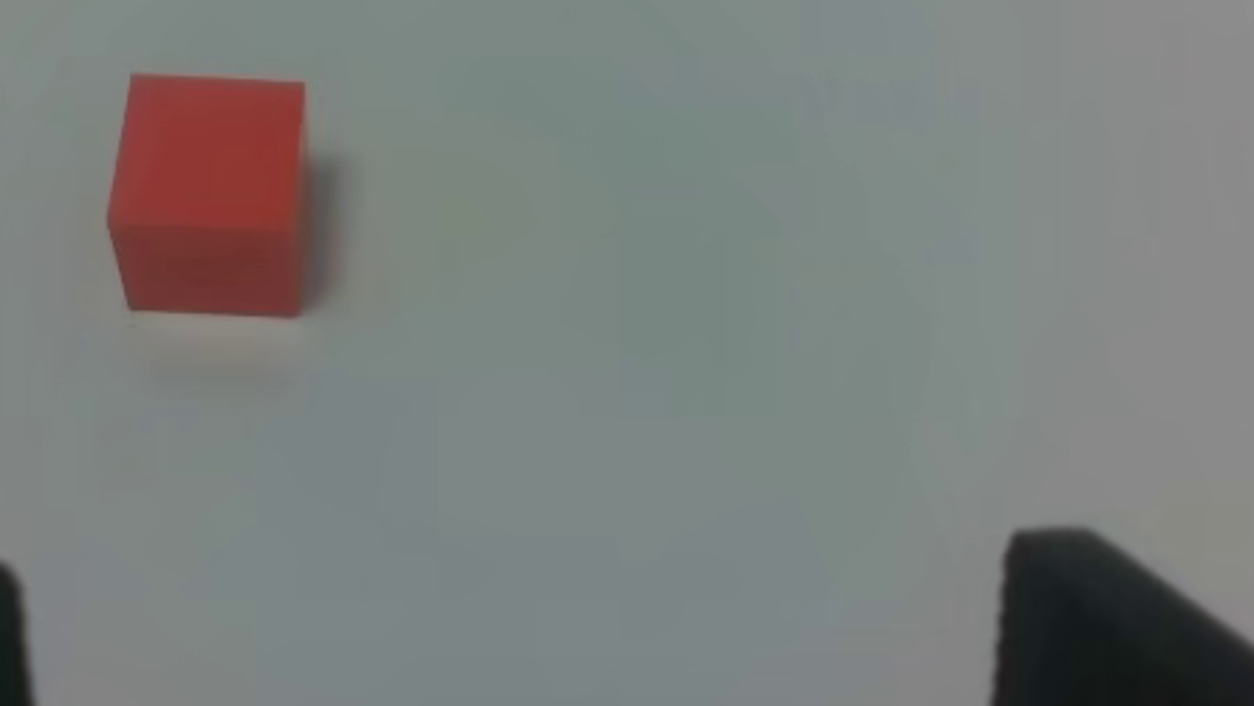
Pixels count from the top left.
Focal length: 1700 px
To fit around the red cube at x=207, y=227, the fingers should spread 4 cm.
